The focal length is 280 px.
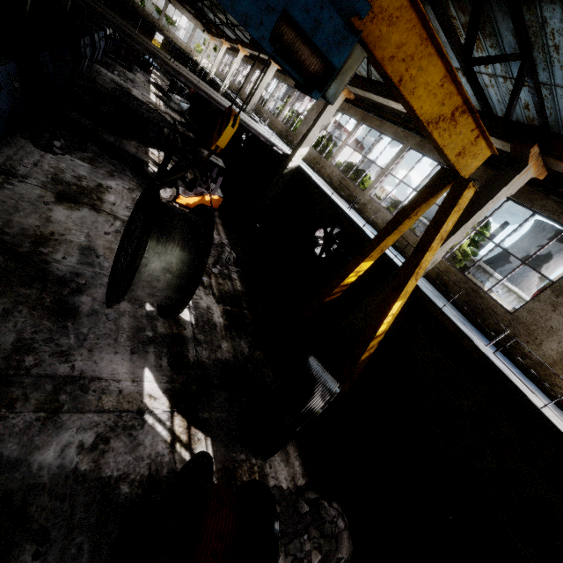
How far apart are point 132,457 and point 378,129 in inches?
629

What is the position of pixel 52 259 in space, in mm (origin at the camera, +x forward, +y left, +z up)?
(6168, 5021, 492)

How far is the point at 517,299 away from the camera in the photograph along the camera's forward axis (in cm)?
4319

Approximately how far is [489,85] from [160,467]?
12.9 metres

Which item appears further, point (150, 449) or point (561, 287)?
point (561, 287)

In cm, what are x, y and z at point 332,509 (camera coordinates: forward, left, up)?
(544, -98, -441)

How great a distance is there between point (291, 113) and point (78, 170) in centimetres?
7724

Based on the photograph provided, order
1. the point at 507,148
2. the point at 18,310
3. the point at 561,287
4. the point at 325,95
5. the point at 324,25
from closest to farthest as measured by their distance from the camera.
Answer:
1. the point at 324,25
2. the point at 325,95
3. the point at 18,310
4. the point at 507,148
5. the point at 561,287

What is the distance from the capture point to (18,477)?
352 centimetres

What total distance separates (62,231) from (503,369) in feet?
35.4

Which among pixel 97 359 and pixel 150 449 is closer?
pixel 150 449

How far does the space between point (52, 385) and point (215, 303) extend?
4470 millimetres

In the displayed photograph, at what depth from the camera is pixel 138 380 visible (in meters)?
5.35

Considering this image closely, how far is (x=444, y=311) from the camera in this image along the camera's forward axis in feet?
23.6

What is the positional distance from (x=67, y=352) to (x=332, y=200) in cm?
1008

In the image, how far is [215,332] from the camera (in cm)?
762

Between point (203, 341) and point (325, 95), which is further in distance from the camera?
point (203, 341)

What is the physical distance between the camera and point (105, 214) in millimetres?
8461

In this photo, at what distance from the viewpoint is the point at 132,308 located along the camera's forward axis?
6504 millimetres

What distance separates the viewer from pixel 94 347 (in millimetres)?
5293

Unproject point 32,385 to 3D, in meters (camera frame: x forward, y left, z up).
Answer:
(4.29, 3.80, -1.59)

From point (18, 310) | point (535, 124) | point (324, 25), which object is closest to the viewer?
point (324, 25)

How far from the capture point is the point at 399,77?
4055mm
